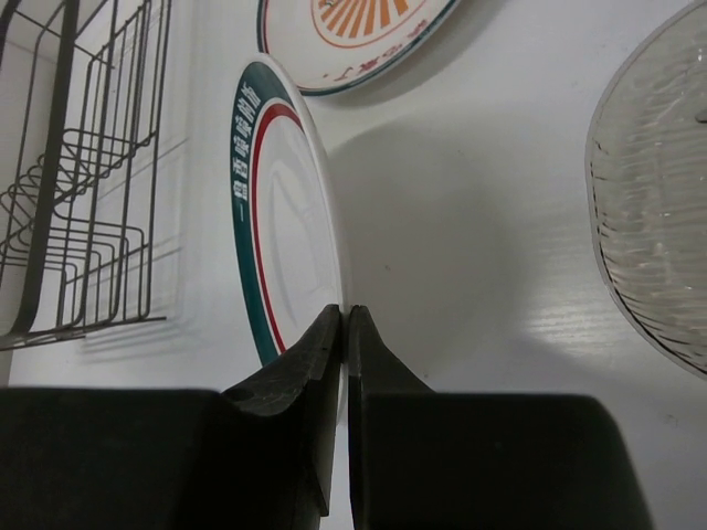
<question>What is the depth value of the surface at (220,18) (centimetres)?</question>
<answer>41.3</answer>
<question>What is the depth value of the surface at (170,112) (centimetres)?</question>
<answer>44.5</answer>
<question>What is the depth value of the surface at (683,477) (centimetres)?</question>
<answer>14.9</answer>
<question>What is the depth value of the surface at (71,252) (centimetres)?</question>
<answer>55.5</answer>
<question>What is the depth value of the surface at (225,136) (centimetres)?</question>
<answer>37.0</answer>
<question>What is the depth value of the surface at (573,325) (centimetres)?</question>
<answer>17.8</answer>
<question>depth of the surface at (345,426)
(in centimetres)</question>
<answer>4.2</answer>
